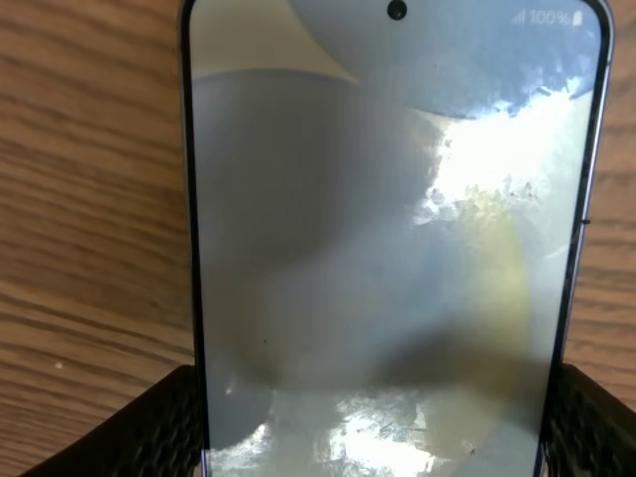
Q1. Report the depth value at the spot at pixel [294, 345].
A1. 9 cm from the camera.

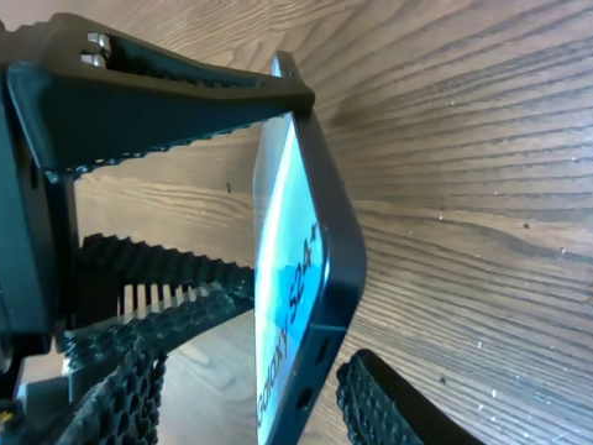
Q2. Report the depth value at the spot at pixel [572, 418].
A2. 18 cm from the camera.

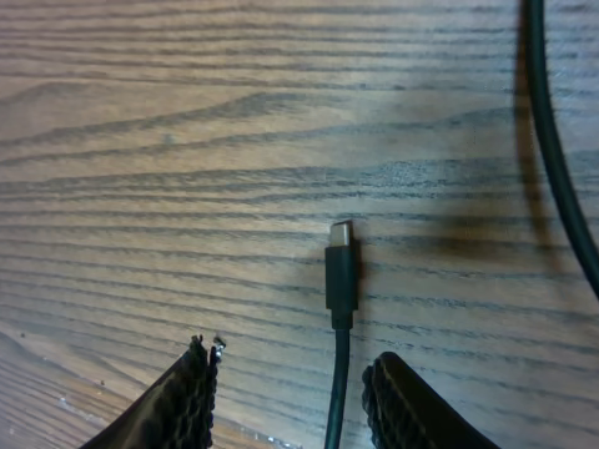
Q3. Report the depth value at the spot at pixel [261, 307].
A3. 15 cm from the camera.

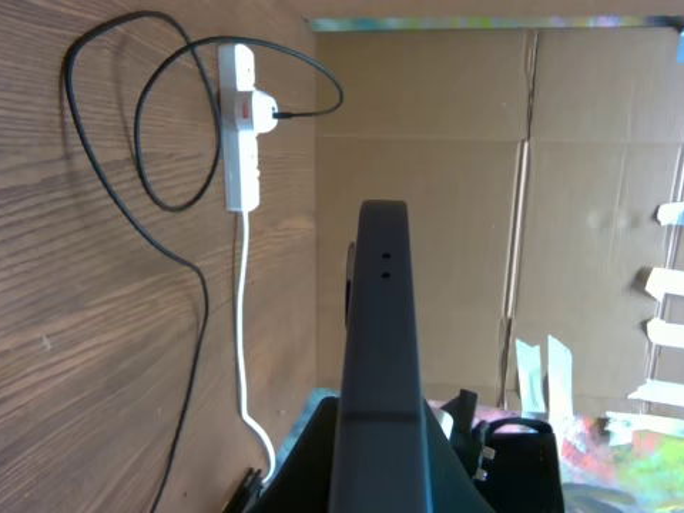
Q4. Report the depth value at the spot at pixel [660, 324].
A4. 95 cm from the camera.

